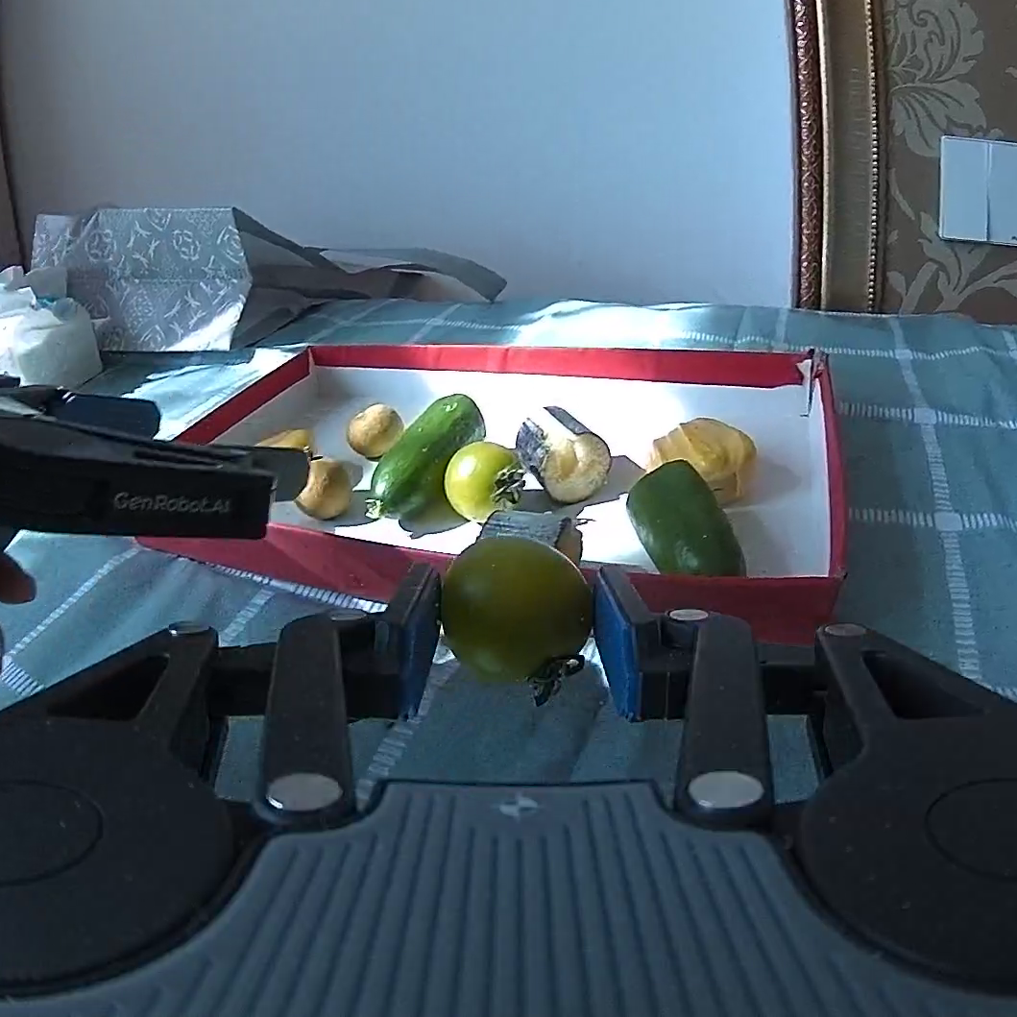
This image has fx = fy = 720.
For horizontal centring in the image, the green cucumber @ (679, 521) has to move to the left.
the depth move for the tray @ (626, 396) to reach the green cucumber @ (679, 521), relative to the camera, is closer
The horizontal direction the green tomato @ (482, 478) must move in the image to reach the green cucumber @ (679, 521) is right.
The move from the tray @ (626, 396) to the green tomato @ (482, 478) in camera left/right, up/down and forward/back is 3 inches left, 1 inch down and 4 inches back.
